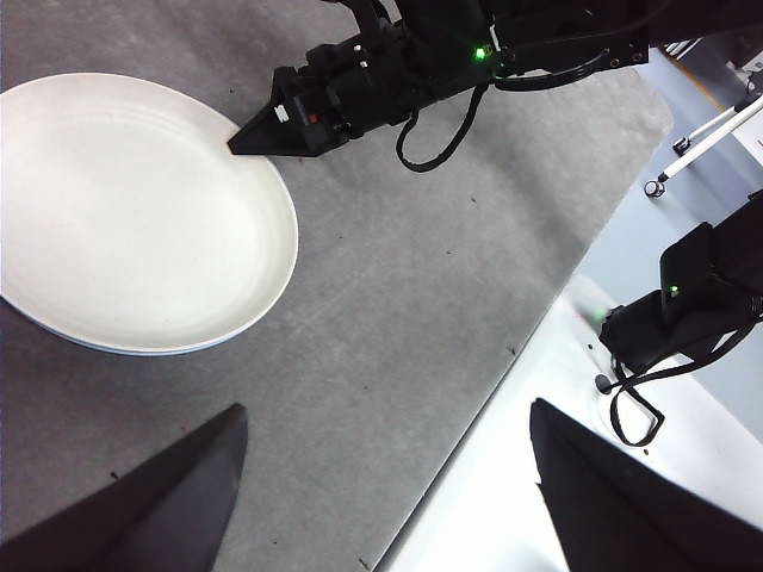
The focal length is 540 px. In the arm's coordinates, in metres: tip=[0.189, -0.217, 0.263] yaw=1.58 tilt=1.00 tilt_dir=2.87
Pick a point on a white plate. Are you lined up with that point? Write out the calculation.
White plate: pixel (149, 241)
Where the gripper would land if lowered straight down: (221, 555)
Gap right in the image: about -0.080 m
Gap up in the image: about 0.177 m
Image right, in the arm's axes = (cos(yaw), sin(yaw)) = (cos(1.58), sin(1.58)) = (-0.009, 1.000)
Image up, in the arm's axes = (-sin(yaw), cos(yaw)) = (-1.000, -0.009)
Move = gap right * image right + gap up * image up = -0.080 * (-0.009, 1.000) + 0.177 * (-1.000, -0.009) = (-0.176, -0.082) m
New position = tip + move = (0.189, -0.217) + (-0.176, -0.082) = (0.013, -0.299) m
Distance to move = sqrt((-0.176)^2 + (-0.082)^2) = 0.194 m
Lined up (within 0.02 m)? 0.194 >= 0.02, so no
